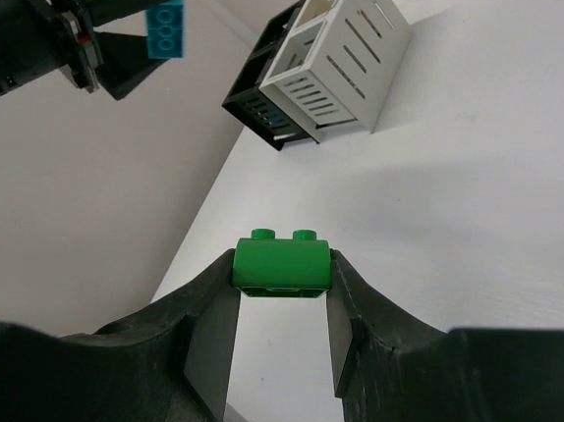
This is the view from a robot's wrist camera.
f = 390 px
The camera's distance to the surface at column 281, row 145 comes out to 676 mm.
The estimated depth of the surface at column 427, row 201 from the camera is 384 mm.
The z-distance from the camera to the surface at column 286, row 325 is 447 mm.
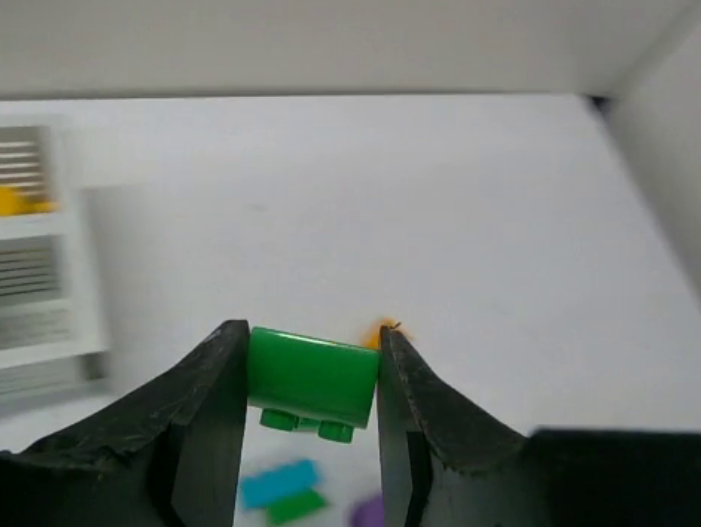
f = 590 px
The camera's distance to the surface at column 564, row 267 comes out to 668 mm.
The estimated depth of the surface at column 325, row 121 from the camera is 663 mm.
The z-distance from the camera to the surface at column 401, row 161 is 668 mm.
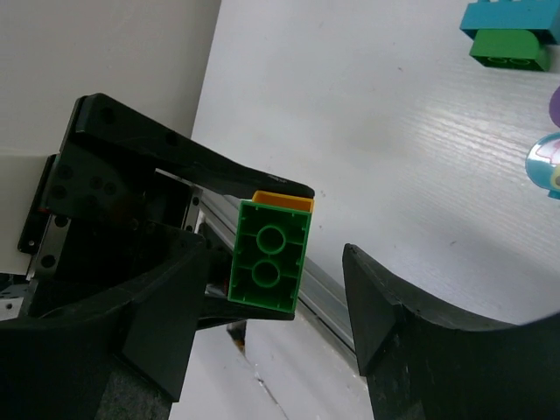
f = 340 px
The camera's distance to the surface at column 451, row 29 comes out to 305 mm.
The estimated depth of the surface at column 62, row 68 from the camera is 577 mm.
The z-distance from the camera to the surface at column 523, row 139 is 262 mm.
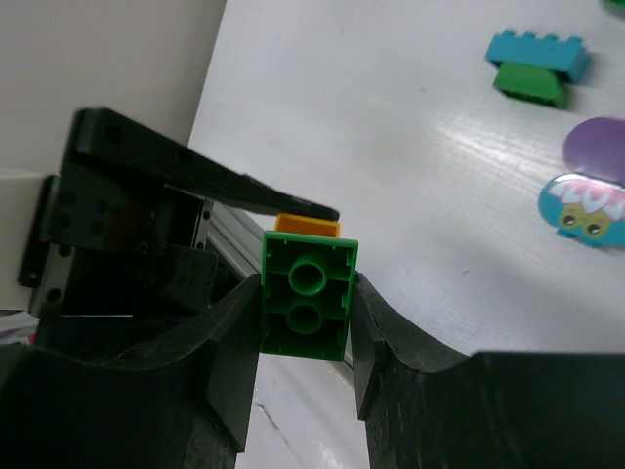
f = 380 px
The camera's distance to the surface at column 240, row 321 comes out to 102 mm.
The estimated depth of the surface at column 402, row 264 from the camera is 384 mm.
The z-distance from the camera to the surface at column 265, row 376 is 529 mm.
